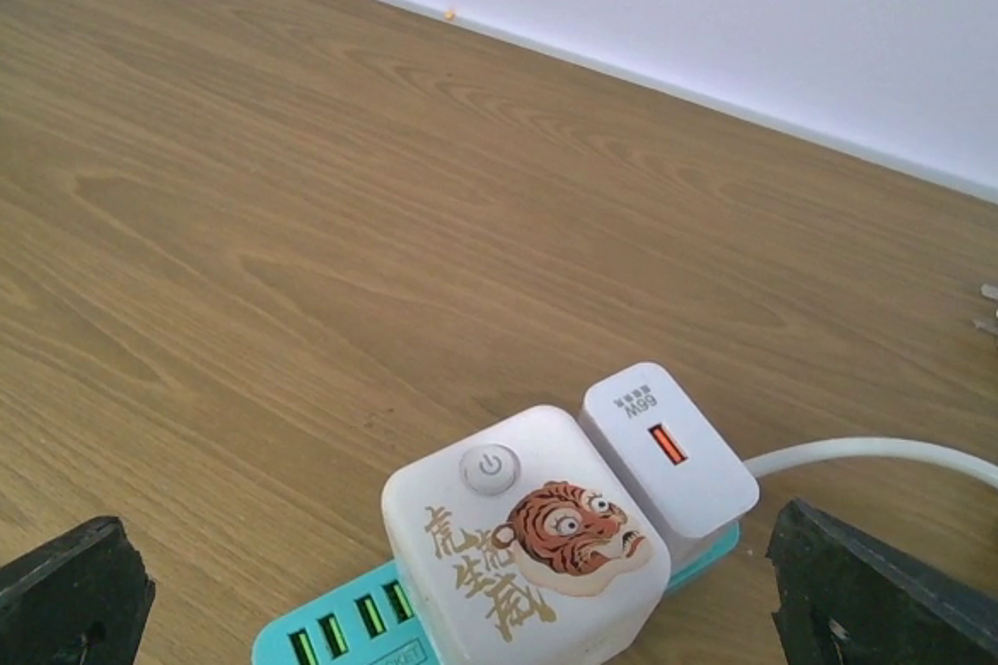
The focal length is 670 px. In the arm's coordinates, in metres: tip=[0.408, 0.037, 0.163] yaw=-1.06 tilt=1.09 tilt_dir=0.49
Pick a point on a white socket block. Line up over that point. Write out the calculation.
White socket block: at (688, 481)
Going straight down, the gripper lands at: (449, 639)
Offset right in the image ≈ 0.064 m
Offset up in the image ≈ 0.040 m
Image right, in the arm's axes = (cos(yaw), sin(yaw)) = (cos(-1.06), sin(-1.06)) = (0.489, -0.872)
Image up, in the arm's axes = (-sin(yaw), cos(yaw)) = (0.872, 0.489)
Move = offset right × image right + offset up × image up = 0.064 × (0.489, -0.872) + 0.040 × (0.872, 0.489) = (0.066, -0.036) m
New position = tip + move = (0.408, 0.037) + (0.066, -0.036) = (0.474, 0.001) m
Length of the move = √(0.066² + (-0.036)²) = 0.075 m
Lined up before the move (within 0.02 m)? 0.075 ≥ 0.02, so no
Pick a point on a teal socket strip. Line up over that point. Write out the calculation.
Teal socket strip: at (347, 662)
Going straight down, the gripper lands at: (449, 639)
Offset right in the image ≈ -0.029 m
Offset up in the image ≈ 0.006 m (measured parallel to the ground, though from here the point appears below the landing spot)
Image right, in the arm's axes = (cos(yaw), sin(yaw)) = (cos(-1.06), sin(-1.06)) = (0.489, -0.872)
Image up, in the arm's axes = (-sin(yaw), cos(yaw)) = (0.872, 0.489)
Move = offset right × image right + offset up × image up = -0.029 × (0.489, -0.872) + 0.006 × (0.872, 0.489) = (-0.009, 0.028) m
New position = tip + move = (0.408, 0.037) + (-0.009, 0.028) = (0.399, 0.065) m
Length of the move = √((-0.009)² + 0.028²) = 0.029 m
Lined up before the move (within 0.02 m)? 0.029 ≥ 0.02, so no
